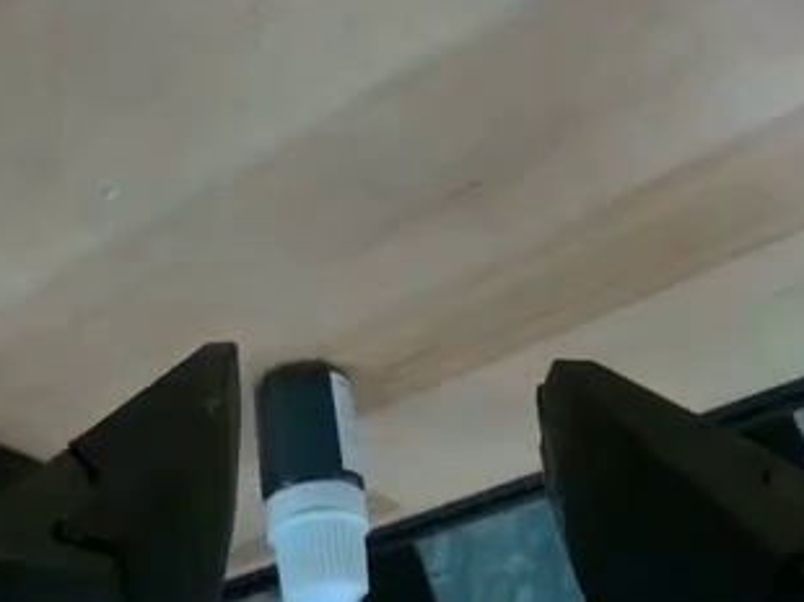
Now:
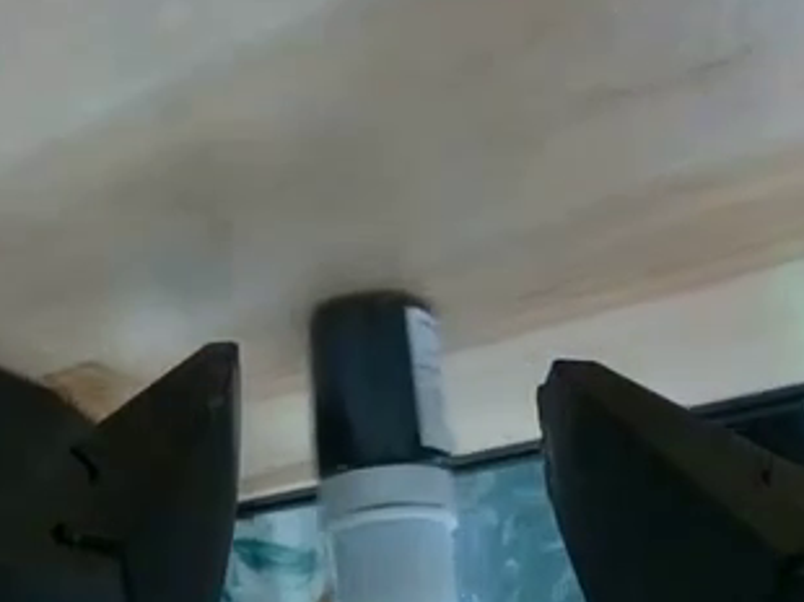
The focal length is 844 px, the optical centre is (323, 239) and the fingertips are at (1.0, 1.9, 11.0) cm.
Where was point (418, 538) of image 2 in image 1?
[341, 531]
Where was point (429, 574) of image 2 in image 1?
[348, 558]
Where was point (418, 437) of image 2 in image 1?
[341, 462]
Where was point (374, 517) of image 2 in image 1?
[308, 517]
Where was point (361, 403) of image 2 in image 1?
[296, 438]
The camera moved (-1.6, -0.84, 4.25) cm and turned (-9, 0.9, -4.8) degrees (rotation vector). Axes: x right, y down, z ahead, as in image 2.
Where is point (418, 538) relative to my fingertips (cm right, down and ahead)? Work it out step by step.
Match in image 1: (341, 531)
Lens distortion: small
With the camera's turn undone = (341, 531) rotated by (9, -0.9, 4.8) degrees = (309, 389)
Disparity in y = 389 - 538 = -149 px
Pixels from centre = 389 - 239 = 150 px
Depth = (focal length * move down - pixels from centre * move ahead) / disparity = (844 * (-0.84) - 150 * 4.25) / (-149) = (-708.96 - 637.5) / (-149) = -1346.46 / (-149) = 9.0 cm
Right of the camera = (x - centre x) * depth / focal length = (418 - 323) * 9.0 / 844 = 1.0 cm
Down from the camera = (y - centre y) * depth / focal length = (538 - 239) * 9.0 / 844 = 3.2 cm
From the fingertips = (right, down, depth) - fingertips = (1.0, 3.2, 9.0) - (1.0, 1.9, 11.0) = (0.0, 1.3, -2.0) cm
Between the fingers? yes
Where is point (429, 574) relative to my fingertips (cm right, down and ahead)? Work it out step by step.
Match in image 1: (348, 558)
Lens distortion: small
With the camera's turn undone = (348, 558) rotated by (9, -0.9, 4.8) degrees = (314, 414)
Disparity in y = 414 - 574 = -160 px
Pixels from centre = 414 - 239 = 175 px
Depth = (focal length * move down - pixels from centre * move ahead) / disparity = (844 * (-0.84) - 175 * 4.25) / (-160) = (-708.96 - 743.75) / (-160) = -1452.71 / (-160) = 9.1 cm
Right of the camera = (x - centre x) * depth / focal length = (429 - 323) * 9.1 / 844 = 1.1 cm
Down from the camera = (y - centre y) * depth / focal length = (574 - 239) * 9.1 / 844 = 3.6 cm
From the fingertips = (right, down, depth) - fingertips = (1.1, 3.6, 9.1) - (1.0, 1.9, 11.0) = (0.1, 1.7, -1.9) cm
Between the fingers? yes
